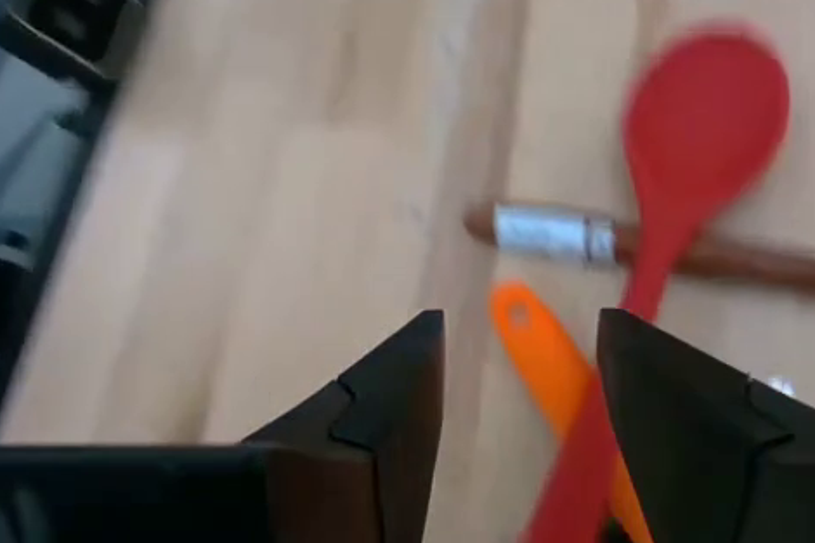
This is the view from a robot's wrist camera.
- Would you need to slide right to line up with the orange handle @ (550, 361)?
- Yes
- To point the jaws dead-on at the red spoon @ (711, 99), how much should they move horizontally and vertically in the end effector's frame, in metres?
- 0.060 metres to the right and 0.036 metres up
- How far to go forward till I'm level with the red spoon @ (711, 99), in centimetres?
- Roughly 6.8 centimetres
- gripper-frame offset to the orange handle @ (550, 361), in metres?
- 0.013 metres to the right, 0.033 metres down and 0.040 metres forward
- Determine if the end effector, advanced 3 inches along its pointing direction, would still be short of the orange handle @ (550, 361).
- No
